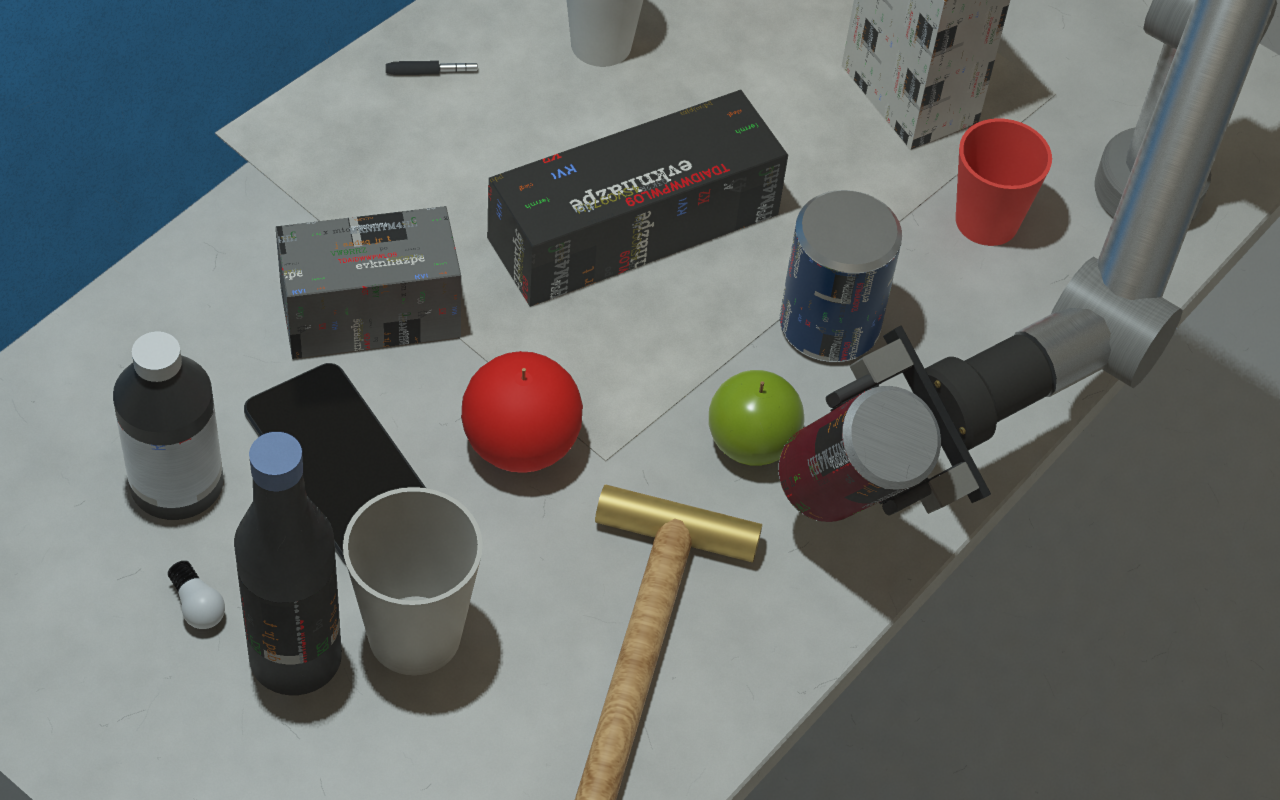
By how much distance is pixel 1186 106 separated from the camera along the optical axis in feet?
5.29

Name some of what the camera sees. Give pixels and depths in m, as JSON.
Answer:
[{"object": "plug", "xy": [426, 67], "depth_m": 1.896}, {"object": "bottle", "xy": [287, 574], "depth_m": 1.469}]

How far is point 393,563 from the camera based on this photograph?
1.60 m

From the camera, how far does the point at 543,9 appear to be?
1953 millimetres

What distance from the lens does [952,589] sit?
109.49 inches

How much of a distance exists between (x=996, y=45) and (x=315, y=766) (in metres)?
0.74

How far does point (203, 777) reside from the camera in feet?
5.07

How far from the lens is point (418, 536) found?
1582mm

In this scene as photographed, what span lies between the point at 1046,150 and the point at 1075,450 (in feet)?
3.79

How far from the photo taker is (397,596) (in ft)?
5.32

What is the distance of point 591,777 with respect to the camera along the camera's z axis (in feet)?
5.04

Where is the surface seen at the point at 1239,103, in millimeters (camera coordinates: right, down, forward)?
(473, -234, 1944)

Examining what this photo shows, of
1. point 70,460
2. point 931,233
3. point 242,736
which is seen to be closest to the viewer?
point 242,736

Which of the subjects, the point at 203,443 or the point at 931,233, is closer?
the point at 203,443

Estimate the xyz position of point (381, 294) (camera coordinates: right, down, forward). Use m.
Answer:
(-0.178, -0.073, 1.699)

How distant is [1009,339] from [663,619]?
0.964ft

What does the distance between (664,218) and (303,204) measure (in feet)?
0.89

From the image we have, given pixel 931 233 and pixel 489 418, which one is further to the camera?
pixel 931 233
